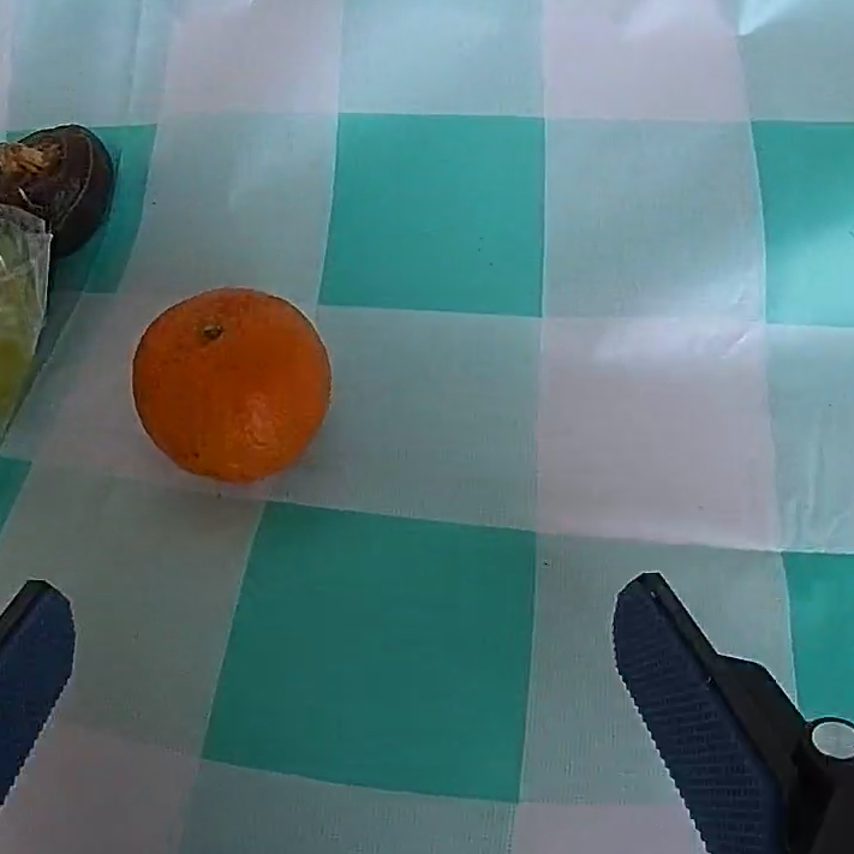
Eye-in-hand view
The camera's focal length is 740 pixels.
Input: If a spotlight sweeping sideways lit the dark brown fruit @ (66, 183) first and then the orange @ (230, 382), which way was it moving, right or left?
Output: right
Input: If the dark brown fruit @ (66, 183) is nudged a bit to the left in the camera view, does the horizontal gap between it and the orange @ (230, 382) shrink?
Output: no
